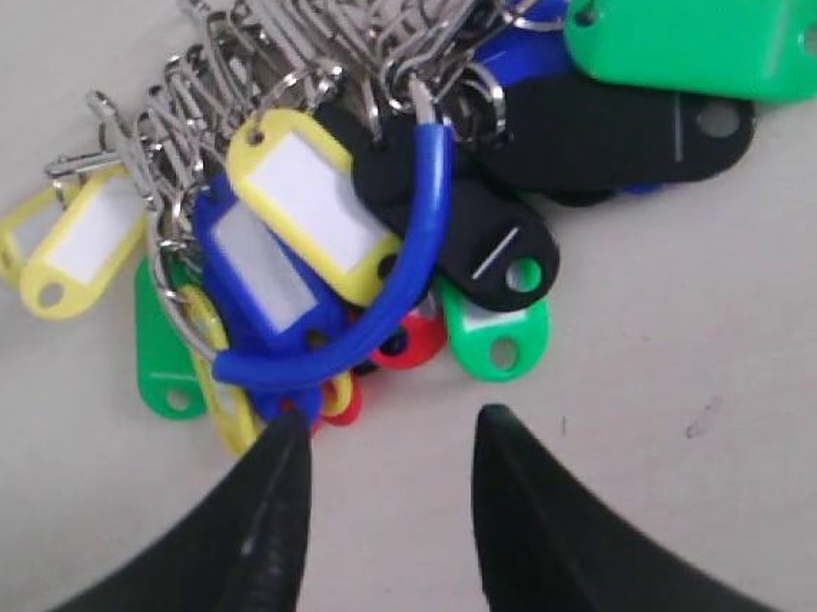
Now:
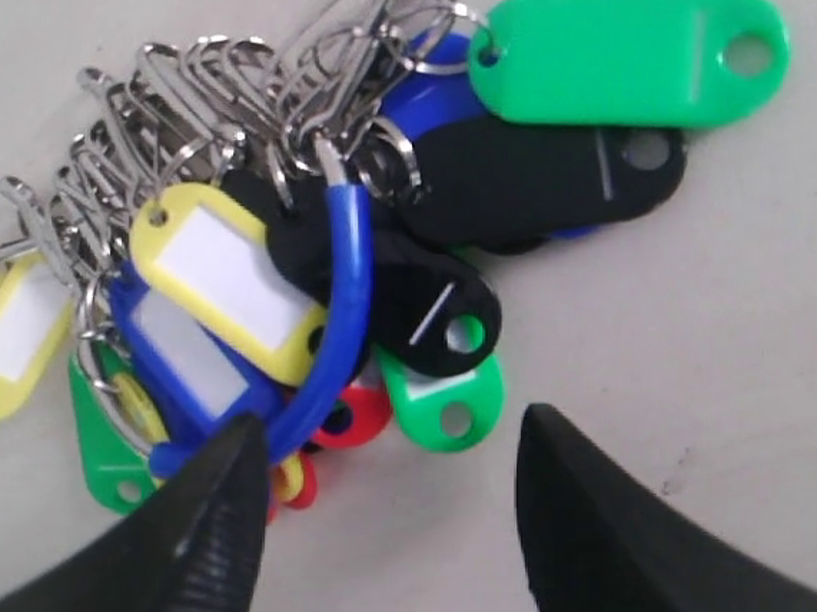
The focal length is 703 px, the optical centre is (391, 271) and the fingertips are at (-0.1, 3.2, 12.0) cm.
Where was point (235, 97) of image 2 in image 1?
[333, 35]
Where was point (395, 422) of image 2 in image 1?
[449, 349]
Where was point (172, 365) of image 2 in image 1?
[244, 279]
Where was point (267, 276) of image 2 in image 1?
[347, 203]
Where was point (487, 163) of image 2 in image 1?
[569, 117]
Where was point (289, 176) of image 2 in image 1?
[381, 112]
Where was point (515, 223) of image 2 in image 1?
[588, 176]
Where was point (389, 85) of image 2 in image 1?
[486, 36]
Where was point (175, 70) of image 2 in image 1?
[278, 4]
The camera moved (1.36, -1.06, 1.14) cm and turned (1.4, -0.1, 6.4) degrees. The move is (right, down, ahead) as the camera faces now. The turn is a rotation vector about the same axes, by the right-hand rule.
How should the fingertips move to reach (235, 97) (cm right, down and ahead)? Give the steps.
Match in image 1: (333, 35)
Lens distortion: small
Without the rotation = (333, 35) rotated by (-1.4, 0.1, -6.4) degrees = (310, 62)
Parallax in x = 310 - 235 = 75 px
Pixels from centre = 310 - 391 = -81 px
Depth = (focal length * move right - pixels from centre * move ahead) / parallax = (703 * 1.36 - (-81) * 1.14) / 75 = (956.08 - (-92.34)) / 75 = 1048.42 / 75 = 14.0 cm
Right of the camera = (x - centre x) * depth / focal length = (235 - 391) * 14.0 / 703 = -3.1 cm
Down from the camera = (y - centre y) * depth / focal length = (97 - 271) * 14.0 / 703 = -3.5 cm
Offset = (right, down, depth) - fingertips = (-3.1, -3.5, 14.0) - (-0.1, 3.2, 12.0) = (-3.0, -6.7, 2.0) cm
Is that point where the fingertips would close? no
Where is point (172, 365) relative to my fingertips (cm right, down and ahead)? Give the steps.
Match in image 1: (244, 279)
Lens distortion: small
Without the rotation = (244, 279) rotated by (-1.4, 0.1, -6.4) degrees = (248, 312)
Parallax in x = 248 - 172 = 76 px
Pixels from centre = 248 - 391 = -143 px
Depth = (focal length * move right - pixels from centre * move ahead) / parallax = (703 * 1.36 - (-143) * 1.14) / 76 = (956.08 - (-163.02)) / 76 = 1119.1 / 76 = 14.7 cm
Right of the camera = (x - centre x) * depth / focal length = (172 - 391) * 14.7 / 703 = -4.6 cm
Down from the camera = (y - centre y) * depth / focal length = (365 - 271) * 14.7 / 703 = 2.0 cm
Offset = (right, down, depth) - fingertips = (-4.6, 2.0, 14.7) - (-0.1, 3.2, 12.0) = (-4.5, -1.2, 2.7) cm
Is that point where the fingertips would close? no
